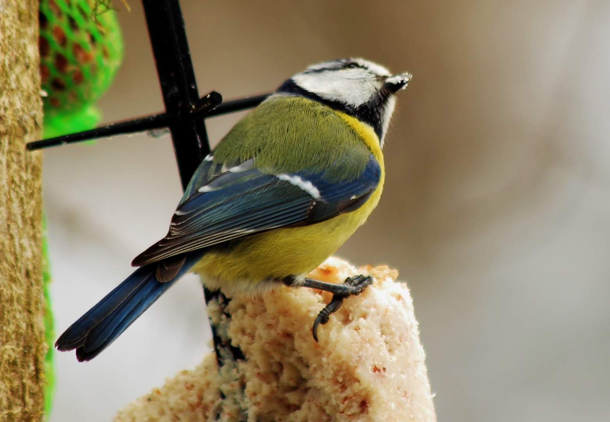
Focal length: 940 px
The width across the blue tit bird seen at (268, 200) works out to 52 millimetres.
The maximum extent of the blue tit bird seen at (268, 200) is roughly 113 millimetres.
